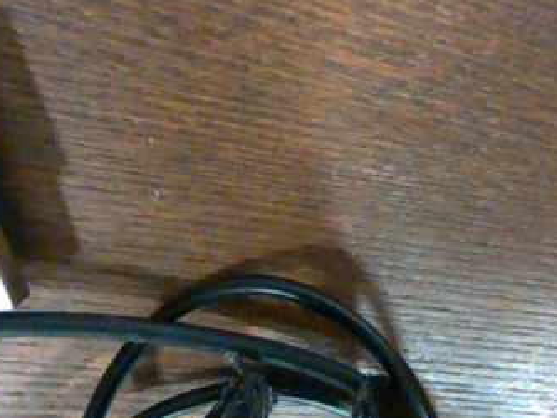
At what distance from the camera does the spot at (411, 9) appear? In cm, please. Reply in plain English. In camera coordinates, the spot at (411, 9) has a depth of 8.7 cm.
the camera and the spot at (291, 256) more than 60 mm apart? Yes.
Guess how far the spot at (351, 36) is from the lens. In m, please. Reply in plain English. From the viewpoint of this photo, the spot at (351, 36) is 0.088 m away.
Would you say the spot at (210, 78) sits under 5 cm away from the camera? No.
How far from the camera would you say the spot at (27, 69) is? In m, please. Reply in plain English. Relative to the camera, the spot at (27, 69) sits at a depth of 0.086 m.
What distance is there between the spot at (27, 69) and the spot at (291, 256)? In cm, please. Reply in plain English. Measured point to point, the spot at (27, 69) and the spot at (291, 256) are 5.2 cm apart.
